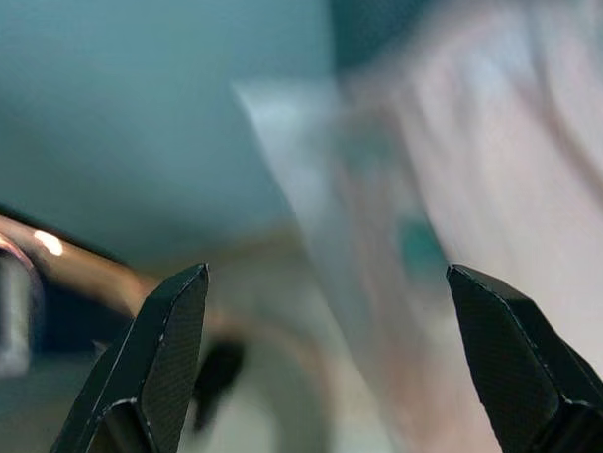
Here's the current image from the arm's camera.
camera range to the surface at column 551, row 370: 7.2 centimetres
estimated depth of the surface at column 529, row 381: 7.6 centimetres
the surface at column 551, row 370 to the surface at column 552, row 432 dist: 1.0 centimetres
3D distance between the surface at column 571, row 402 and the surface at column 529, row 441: 1.3 centimetres
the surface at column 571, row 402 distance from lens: 6.7 centimetres
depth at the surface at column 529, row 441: 7.4 centimetres
